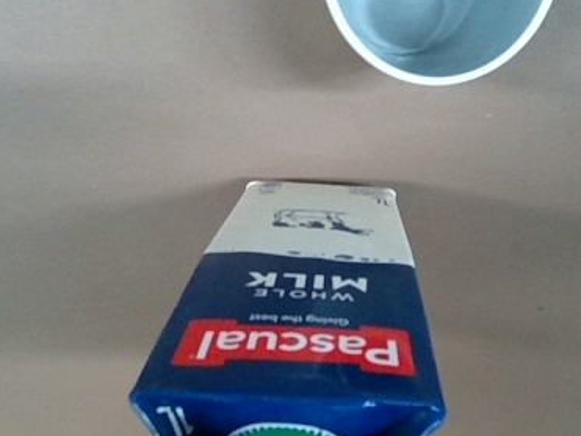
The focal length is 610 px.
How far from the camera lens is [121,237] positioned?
347 mm

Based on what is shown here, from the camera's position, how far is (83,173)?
13.24 inches

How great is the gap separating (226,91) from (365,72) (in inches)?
2.84

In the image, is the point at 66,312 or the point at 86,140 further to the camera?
the point at 66,312

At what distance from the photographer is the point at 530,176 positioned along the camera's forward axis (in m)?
0.323

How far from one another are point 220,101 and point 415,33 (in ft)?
0.343

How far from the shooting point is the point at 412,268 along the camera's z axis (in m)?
0.200

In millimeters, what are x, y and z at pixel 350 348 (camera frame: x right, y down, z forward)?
(15, 32, 147)

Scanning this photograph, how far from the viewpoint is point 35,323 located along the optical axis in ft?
1.204

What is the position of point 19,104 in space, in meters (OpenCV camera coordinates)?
(-0.140, -0.059, 0.327)

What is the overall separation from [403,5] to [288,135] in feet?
0.282

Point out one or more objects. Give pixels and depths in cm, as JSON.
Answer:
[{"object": "milk", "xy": [293, 385], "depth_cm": 13.1}]

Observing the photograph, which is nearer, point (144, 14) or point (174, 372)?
point (174, 372)

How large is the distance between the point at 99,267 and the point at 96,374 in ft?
0.237

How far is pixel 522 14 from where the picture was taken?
0.738ft

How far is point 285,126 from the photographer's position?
0.322 m

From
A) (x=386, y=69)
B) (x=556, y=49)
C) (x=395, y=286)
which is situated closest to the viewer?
(x=395, y=286)

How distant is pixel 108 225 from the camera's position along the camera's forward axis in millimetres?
345
